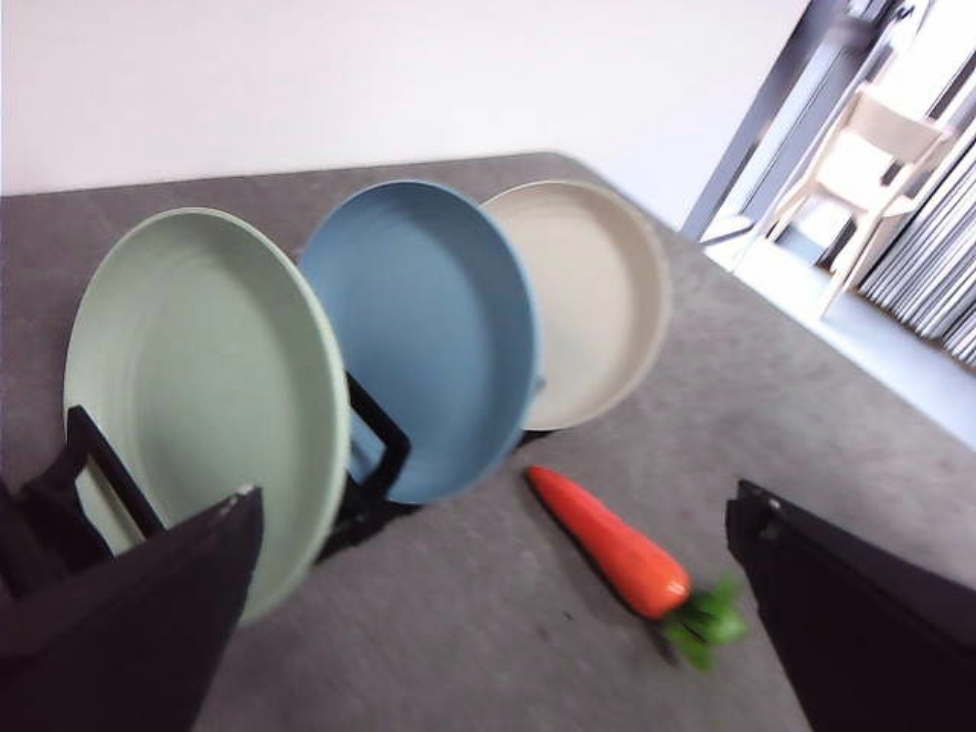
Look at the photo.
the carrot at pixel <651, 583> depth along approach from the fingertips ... 26.4 centimetres
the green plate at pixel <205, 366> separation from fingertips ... 28.9 centimetres
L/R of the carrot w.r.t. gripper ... Right
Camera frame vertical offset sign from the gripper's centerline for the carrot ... Down
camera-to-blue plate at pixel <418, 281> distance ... 45.9 centimetres
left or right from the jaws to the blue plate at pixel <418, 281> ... Left
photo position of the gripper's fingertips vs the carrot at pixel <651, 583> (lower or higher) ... Higher
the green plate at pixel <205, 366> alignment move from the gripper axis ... Left by 15.8 centimetres / down by 5.9 centimetres
